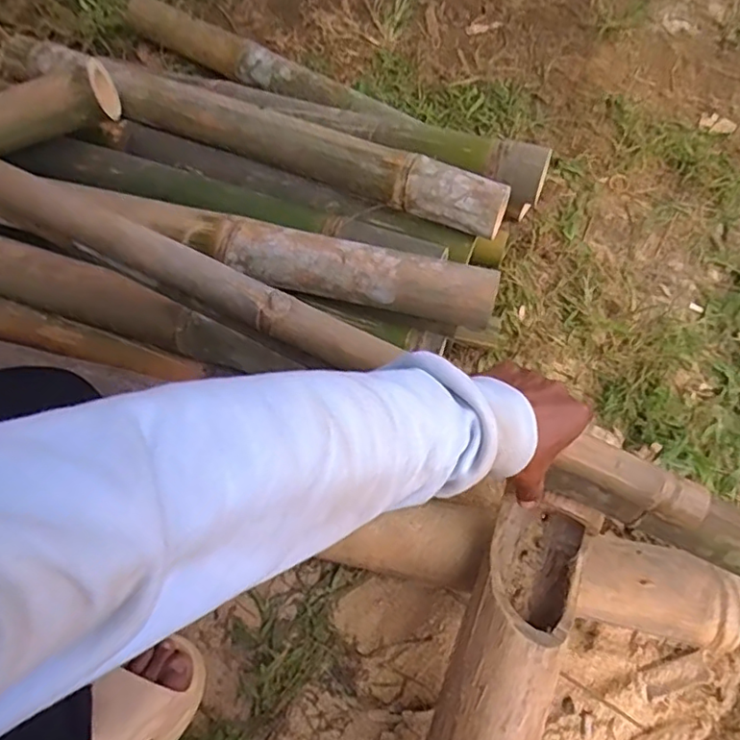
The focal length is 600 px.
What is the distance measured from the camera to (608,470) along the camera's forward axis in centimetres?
46.3

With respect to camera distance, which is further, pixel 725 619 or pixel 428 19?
pixel 428 19

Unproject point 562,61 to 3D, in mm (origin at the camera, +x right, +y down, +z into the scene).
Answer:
(300, -479, 933)

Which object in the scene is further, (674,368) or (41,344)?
(674,368)

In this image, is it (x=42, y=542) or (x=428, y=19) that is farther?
(x=428, y=19)

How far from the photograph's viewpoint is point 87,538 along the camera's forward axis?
202mm

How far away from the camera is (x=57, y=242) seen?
0.561 meters

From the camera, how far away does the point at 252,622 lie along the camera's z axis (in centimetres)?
65.5

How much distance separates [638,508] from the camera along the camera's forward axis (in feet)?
1.563

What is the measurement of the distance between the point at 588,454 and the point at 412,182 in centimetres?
36.3

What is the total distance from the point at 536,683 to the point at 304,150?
1.961 feet

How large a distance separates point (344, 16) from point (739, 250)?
0.681 metres

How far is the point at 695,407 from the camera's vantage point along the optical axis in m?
0.738

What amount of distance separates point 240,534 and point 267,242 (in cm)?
40.1

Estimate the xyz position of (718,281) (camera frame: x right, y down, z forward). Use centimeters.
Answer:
(47.5, -12.1, 81.8)

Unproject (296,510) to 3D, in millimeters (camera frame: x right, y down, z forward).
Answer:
(-38, 72, 308)

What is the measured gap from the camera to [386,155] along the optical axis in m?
0.673

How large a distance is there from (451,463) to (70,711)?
1.018 feet

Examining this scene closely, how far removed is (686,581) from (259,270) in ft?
1.736

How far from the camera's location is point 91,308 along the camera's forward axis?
26.77 inches

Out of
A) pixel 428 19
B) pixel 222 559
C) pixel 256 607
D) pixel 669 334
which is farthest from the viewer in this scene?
pixel 428 19

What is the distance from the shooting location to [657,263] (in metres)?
0.829

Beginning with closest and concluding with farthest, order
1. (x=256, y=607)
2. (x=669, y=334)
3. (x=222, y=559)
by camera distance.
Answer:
(x=222, y=559), (x=256, y=607), (x=669, y=334)
